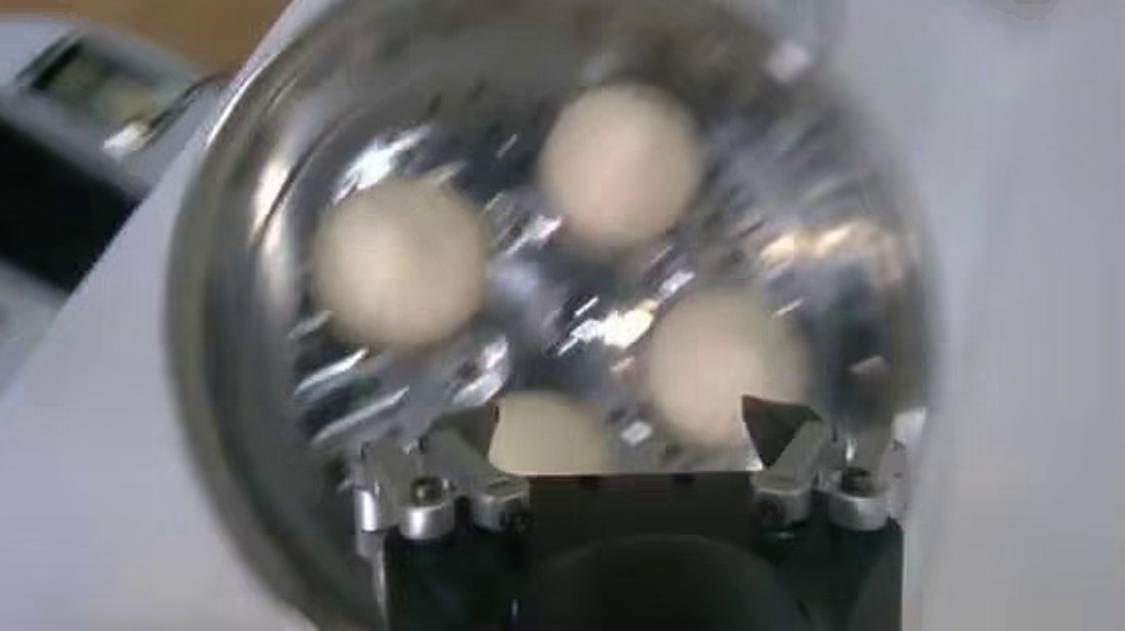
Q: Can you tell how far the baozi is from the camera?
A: The depth is 0.311 meters.
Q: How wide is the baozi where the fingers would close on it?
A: 0.077 meters
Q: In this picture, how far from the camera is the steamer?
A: The camera is 0.228 meters from the steamer.
